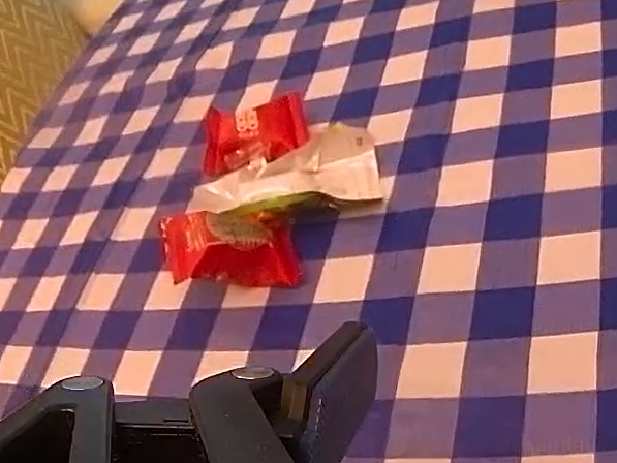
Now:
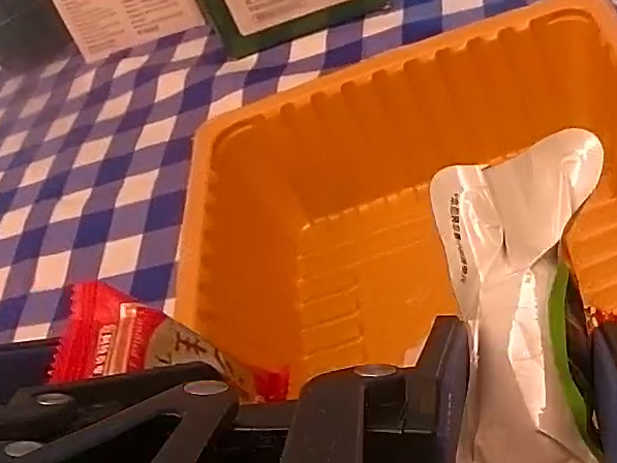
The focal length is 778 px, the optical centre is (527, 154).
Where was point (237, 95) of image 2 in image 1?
out of view
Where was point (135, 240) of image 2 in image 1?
[593, 26]
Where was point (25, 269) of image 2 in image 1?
[455, 51]
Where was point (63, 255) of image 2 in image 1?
[507, 38]
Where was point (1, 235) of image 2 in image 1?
[402, 26]
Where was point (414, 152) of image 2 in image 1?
out of view
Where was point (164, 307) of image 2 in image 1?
out of view
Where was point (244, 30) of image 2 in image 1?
out of view
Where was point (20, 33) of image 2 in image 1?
out of view
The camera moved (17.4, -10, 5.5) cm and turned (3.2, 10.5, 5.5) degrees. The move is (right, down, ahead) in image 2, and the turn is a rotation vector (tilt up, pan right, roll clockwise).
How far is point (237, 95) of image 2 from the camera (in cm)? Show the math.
In image 1: out of view, so can't triangulate
Depth by eye ~ 48.0 cm
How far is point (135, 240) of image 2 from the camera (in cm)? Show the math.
In image 1: (593, 26)
Lens distortion: too large to triangulate
Depth by eye ~ 40.6 cm
